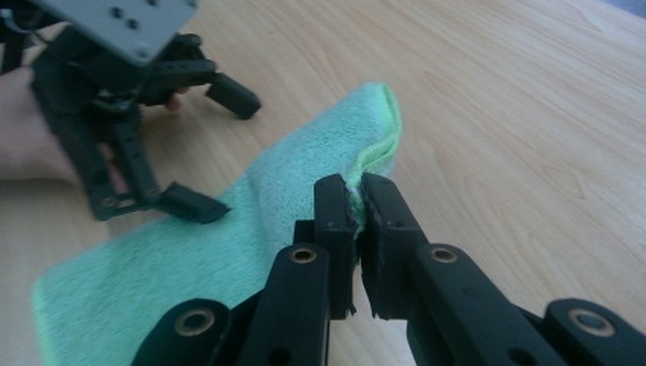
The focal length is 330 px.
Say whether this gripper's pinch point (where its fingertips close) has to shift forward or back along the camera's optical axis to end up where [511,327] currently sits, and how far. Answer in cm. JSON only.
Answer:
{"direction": "back", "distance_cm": 6.2}

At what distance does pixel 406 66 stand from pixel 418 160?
107 mm

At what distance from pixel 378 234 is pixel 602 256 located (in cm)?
19.8

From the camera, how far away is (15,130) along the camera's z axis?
0.618 feet

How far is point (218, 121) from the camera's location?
0.911ft

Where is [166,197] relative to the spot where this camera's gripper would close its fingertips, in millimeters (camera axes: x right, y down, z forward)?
(-100, 2, 81)

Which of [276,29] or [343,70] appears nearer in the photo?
[343,70]

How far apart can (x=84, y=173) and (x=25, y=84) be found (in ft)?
0.219

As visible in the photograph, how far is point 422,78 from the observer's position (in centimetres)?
28.9

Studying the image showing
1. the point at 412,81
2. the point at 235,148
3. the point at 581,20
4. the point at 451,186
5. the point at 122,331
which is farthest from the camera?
the point at 581,20

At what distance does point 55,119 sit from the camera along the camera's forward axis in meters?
0.171

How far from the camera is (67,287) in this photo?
0.667 feet

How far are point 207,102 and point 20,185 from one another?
0.156 meters

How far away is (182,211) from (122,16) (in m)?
0.106

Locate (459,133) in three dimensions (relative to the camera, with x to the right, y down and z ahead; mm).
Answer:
(105, -38, 253)

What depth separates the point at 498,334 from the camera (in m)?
0.049

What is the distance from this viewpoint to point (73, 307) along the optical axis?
19.7 centimetres

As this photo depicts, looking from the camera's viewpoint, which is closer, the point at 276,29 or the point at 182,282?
the point at 182,282

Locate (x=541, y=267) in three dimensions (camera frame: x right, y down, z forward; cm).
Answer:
(12.9, 5.0, 19.4)

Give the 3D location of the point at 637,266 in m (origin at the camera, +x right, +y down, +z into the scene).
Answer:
(0.183, 0.048, 0.191)

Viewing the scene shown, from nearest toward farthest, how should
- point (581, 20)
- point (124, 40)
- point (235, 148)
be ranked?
1. point (124, 40)
2. point (235, 148)
3. point (581, 20)

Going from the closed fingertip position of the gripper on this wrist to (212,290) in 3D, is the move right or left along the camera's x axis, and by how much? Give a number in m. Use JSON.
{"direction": "left", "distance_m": 0.074}

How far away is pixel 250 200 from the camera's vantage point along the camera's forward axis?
0.224 m

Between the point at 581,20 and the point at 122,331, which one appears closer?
the point at 122,331

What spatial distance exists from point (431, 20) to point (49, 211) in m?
0.375

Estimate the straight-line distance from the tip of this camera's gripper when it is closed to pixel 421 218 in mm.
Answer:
119

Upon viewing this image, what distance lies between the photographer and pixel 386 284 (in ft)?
0.245
